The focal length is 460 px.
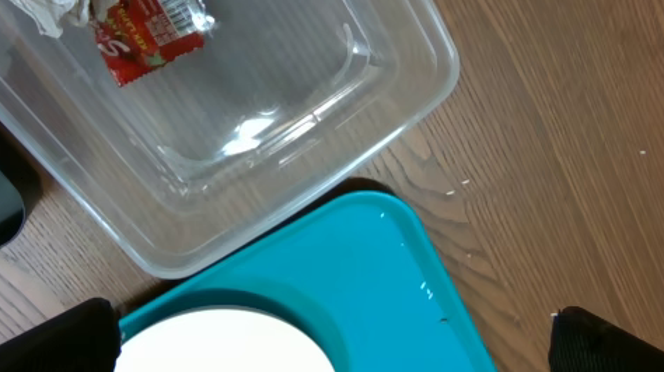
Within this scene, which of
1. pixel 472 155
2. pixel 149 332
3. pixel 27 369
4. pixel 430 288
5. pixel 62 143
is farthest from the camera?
pixel 430 288

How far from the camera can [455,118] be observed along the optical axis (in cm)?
34.0

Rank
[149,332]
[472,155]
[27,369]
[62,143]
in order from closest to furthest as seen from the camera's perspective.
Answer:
[27,369]
[62,143]
[149,332]
[472,155]

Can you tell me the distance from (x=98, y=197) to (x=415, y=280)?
24.3cm

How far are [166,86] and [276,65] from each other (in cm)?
7.3

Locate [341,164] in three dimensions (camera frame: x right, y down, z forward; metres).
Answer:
(0.007, -0.016, 0.326)

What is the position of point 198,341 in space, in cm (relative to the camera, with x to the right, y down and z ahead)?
(-9.8, 11.4, 33.9)

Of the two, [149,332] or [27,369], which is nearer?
[27,369]

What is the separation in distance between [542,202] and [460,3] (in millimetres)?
177

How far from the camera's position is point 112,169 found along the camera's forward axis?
0.300 metres

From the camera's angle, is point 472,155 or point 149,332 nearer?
point 149,332

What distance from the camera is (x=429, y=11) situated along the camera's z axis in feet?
1.008

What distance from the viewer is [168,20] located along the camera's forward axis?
0.850ft

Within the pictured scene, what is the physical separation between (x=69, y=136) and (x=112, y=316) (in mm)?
236

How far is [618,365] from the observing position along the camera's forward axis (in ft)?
0.246

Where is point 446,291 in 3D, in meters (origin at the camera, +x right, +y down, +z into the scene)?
(0.093, 0.086, 0.375)

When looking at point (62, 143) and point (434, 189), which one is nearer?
point (62, 143)

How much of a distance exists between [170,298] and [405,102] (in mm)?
219

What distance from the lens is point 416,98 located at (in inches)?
12.81

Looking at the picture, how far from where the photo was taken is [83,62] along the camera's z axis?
0.910 feet

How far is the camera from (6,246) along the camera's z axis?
305 mm

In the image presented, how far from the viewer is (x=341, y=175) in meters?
0.326
